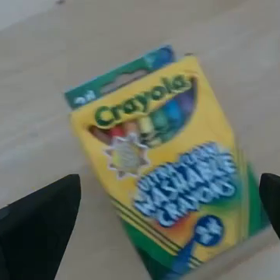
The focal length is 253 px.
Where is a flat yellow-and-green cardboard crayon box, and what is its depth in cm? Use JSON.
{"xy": [162, 152], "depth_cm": 12.8}
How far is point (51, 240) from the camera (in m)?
0.082
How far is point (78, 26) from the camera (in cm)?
15.2
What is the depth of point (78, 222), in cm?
14.8
